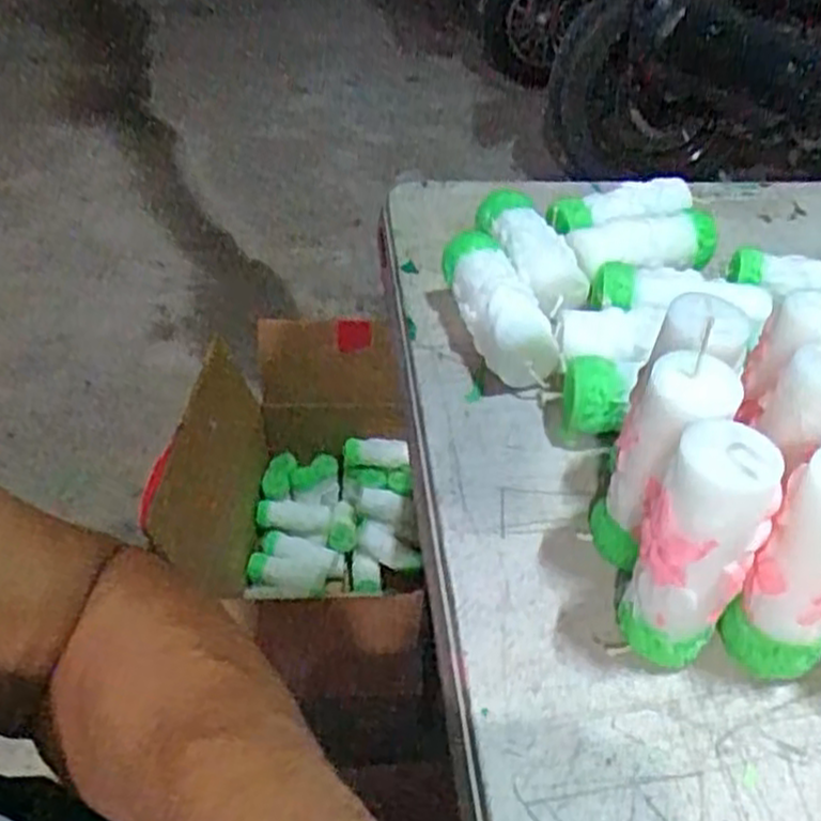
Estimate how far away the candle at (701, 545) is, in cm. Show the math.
Opposite edges: (751, 427), (637, 655)
Physical size ≈ 10.0 cm
Apparent size = sqrt((751 - 637)^2 + (655 - 427)^2) = 255 px
Focal length ≈ 820 px
Distance from the camera = focal length * physical size / apparent size = 820 * 10.0 / 255 = 32.2 cm
